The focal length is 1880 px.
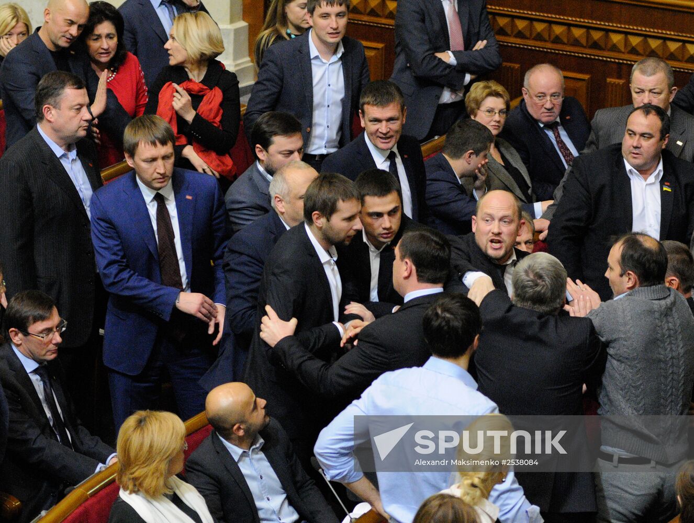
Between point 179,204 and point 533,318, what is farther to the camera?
point 179,204

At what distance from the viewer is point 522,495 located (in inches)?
197

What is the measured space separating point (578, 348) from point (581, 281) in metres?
2.50

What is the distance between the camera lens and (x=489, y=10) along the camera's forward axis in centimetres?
1214

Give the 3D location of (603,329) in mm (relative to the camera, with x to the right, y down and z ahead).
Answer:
(825, 220, 6055)

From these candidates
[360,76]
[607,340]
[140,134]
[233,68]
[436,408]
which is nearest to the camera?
[436,408]

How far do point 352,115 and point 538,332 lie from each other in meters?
4.29

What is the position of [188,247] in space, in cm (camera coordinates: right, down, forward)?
(-64, -6, 762)

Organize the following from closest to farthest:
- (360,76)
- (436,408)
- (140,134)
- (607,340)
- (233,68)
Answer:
(436,408)
(607,340)
(140,134)
(360,76)
(233,68)

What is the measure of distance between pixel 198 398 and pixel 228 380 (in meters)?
0.65

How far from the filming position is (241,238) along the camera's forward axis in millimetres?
7039

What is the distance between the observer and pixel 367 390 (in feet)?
17.3

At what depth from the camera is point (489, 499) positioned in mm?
4930

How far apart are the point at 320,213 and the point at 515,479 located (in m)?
1.62

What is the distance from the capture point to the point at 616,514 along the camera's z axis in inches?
244

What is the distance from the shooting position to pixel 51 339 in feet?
21.9

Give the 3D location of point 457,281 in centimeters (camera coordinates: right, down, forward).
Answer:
(38, 7, 649)

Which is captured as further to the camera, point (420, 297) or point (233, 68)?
point (233, 68)

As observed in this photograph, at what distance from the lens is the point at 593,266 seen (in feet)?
26.7

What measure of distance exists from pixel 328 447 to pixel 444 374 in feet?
1.53

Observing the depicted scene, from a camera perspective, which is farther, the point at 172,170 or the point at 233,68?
the point at 233,68

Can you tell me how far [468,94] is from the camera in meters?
10.00

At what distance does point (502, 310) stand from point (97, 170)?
2.81 meters
